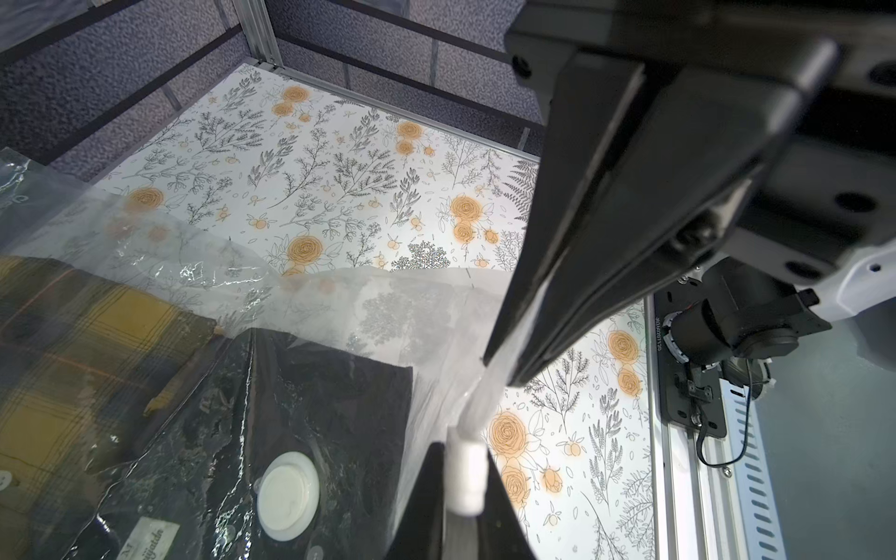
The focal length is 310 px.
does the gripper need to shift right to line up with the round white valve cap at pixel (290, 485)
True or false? false
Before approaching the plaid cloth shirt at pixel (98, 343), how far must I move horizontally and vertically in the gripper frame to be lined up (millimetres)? To center the plaid cloth shirt at pixel (98, 343) on the tool axis, the gripper moves 282 millimetres to the left and 68 millimetres down.
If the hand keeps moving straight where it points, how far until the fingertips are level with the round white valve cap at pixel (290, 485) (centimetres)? It's 8.3 centimetres.
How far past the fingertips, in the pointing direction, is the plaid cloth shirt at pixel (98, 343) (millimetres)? The plaid cloth shirt at pixel (98, 343): 139 millimetres.
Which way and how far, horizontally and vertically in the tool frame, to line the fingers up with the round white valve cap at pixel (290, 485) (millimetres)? The gripper should go 121 millimetres to the left and 149 millimetres down.
